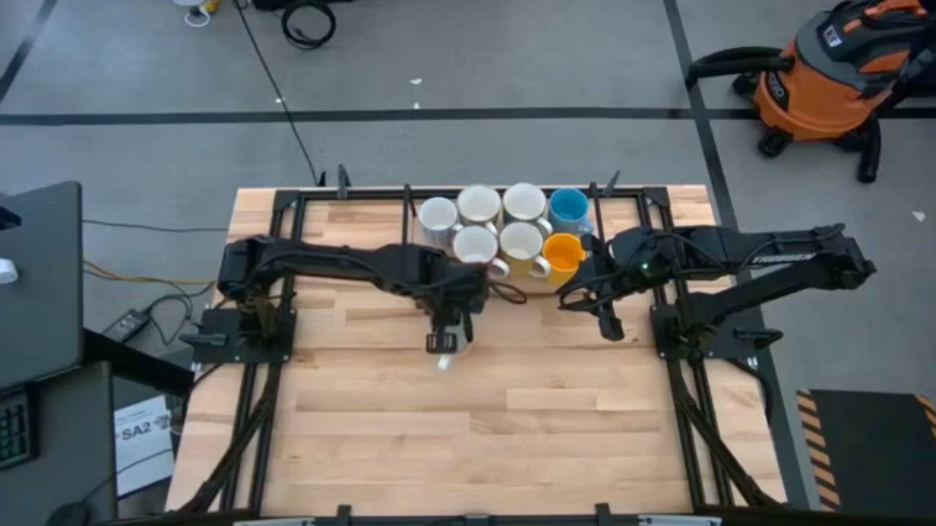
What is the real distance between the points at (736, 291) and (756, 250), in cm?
21.5
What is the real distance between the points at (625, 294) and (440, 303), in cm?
30.1
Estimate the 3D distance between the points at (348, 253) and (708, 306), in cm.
67.4
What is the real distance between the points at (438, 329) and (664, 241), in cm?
40.7
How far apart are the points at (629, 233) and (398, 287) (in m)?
0.34
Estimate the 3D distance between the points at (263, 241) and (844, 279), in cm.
86.7
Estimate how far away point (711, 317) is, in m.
0.88
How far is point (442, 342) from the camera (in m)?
0.82
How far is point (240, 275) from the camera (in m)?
0.68
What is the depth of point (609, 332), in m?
0.72
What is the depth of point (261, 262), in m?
0.71
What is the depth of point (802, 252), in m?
0.67
